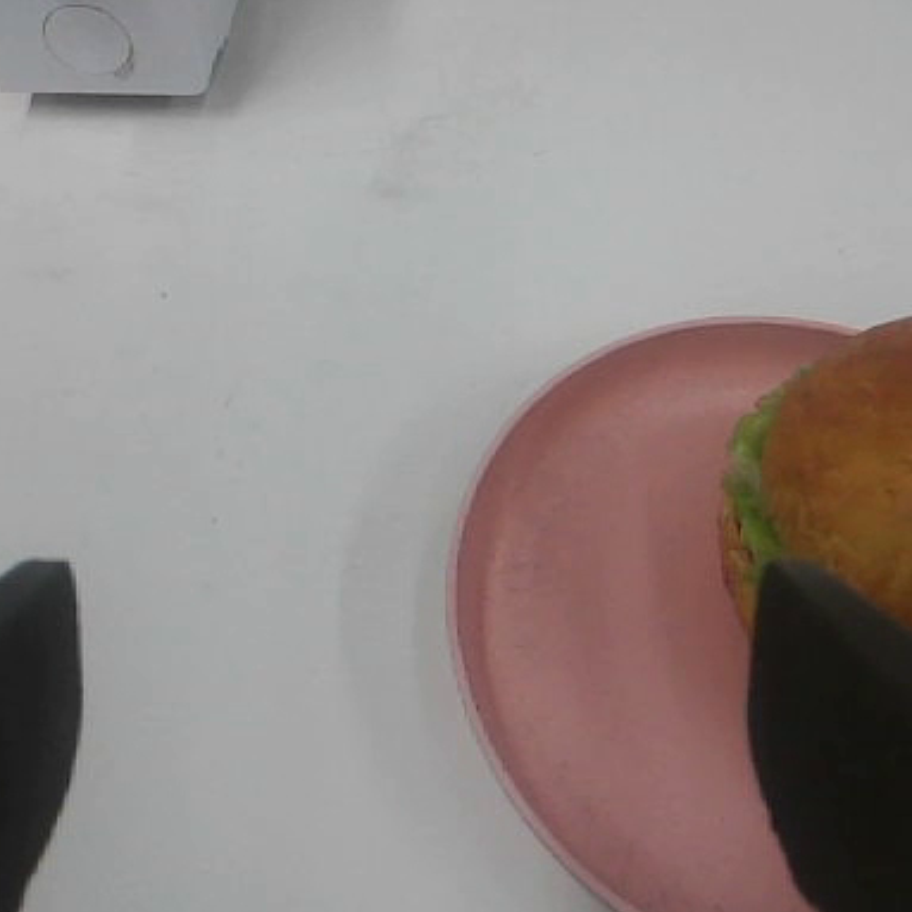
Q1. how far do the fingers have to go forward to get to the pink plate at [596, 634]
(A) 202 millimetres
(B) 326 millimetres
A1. A

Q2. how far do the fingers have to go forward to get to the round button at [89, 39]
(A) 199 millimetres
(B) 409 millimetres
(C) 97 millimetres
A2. B

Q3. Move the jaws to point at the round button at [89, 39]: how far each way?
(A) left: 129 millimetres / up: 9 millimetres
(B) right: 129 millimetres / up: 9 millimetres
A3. A

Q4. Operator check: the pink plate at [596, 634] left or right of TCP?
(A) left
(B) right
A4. B

